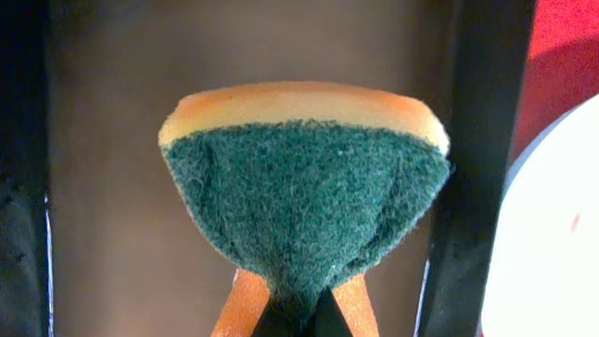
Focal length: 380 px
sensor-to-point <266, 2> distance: 15.8 cm.
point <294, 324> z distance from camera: 7.1 cm.
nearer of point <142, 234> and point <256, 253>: Point <256, 253>.
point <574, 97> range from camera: 17.7 cm.
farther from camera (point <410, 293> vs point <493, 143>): Point <410, 293>.
